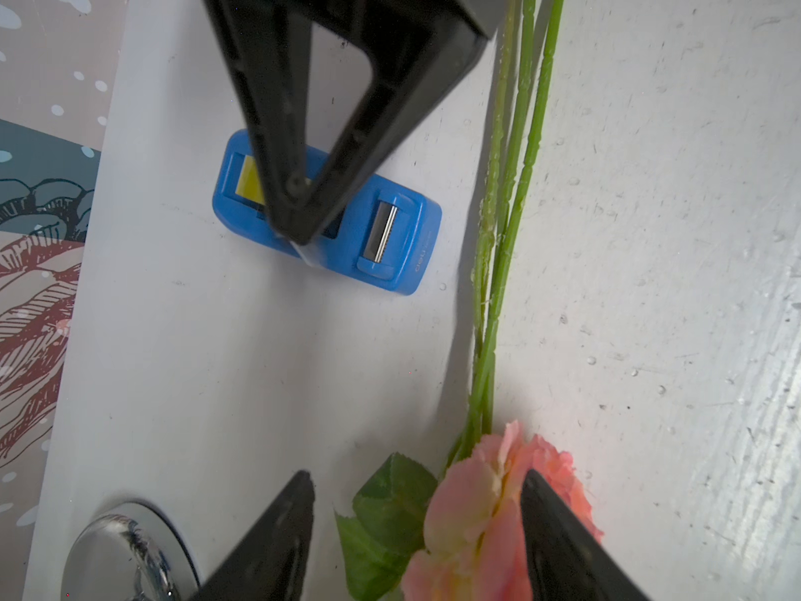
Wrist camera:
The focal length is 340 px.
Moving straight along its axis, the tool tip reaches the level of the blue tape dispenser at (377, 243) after 0.086 metres.
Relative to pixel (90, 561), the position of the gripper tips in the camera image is higher.
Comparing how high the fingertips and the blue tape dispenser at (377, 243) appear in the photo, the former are lower.
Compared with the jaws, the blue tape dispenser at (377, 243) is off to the left.
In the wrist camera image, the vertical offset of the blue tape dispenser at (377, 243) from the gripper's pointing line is 0.037 metres up.
